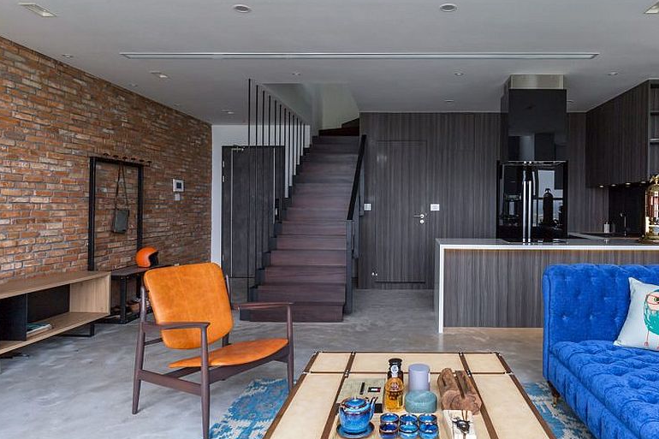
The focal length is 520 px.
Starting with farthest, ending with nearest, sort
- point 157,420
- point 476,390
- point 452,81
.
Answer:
point 452,81 → point 157,420 → point 476,390

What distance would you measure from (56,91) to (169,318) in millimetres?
3259

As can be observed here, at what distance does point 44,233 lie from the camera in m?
5.24

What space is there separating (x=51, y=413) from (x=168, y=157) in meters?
4.82

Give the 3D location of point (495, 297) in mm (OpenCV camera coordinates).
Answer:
(1718, 804, 5157)

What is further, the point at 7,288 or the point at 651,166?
the point at 651,166

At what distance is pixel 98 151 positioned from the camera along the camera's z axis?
6.02 m

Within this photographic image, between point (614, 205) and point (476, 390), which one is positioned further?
point (614, 205)

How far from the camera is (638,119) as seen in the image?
559 cm

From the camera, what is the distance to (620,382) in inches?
86.5

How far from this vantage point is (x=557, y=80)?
5.31 metres

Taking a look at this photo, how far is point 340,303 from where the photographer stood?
567cm

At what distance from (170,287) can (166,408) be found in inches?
29.1

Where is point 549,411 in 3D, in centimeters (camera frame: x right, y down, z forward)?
(132, 115, 296)

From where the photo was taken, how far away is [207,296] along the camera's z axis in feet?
11.8

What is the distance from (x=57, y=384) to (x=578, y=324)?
3551mm

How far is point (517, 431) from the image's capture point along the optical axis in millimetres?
1775

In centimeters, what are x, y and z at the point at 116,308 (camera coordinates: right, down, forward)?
(-234, 100, 620)

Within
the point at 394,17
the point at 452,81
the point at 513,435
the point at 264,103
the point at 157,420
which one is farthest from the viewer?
the point at 264,103

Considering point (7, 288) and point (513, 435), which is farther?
point (7, 288)

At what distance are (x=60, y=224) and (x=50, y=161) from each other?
63cm

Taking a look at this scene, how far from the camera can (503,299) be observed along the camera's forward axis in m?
5.14

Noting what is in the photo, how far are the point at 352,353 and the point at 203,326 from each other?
2.68ft
